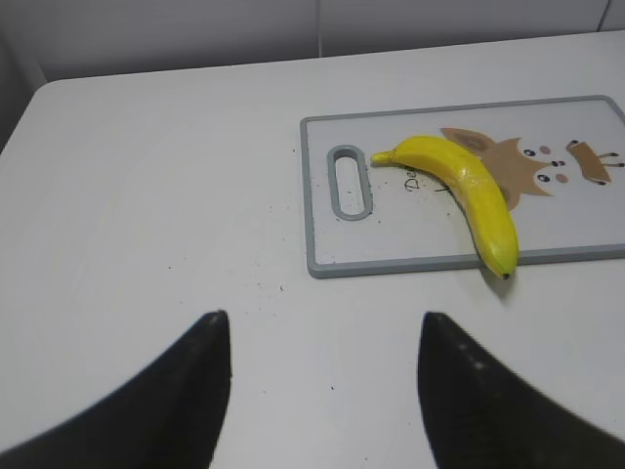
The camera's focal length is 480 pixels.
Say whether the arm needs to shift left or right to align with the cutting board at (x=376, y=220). right
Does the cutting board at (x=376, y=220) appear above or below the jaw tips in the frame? above
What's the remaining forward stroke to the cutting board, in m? 0.332 m
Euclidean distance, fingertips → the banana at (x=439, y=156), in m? 0.385 m
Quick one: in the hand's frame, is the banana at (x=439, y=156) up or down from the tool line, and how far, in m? 0.035 m down
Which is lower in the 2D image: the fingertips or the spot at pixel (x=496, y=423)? the spot at pixel (x=496, y=423)
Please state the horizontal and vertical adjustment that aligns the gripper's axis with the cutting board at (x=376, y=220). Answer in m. 0.054 m right / 0.089 m down
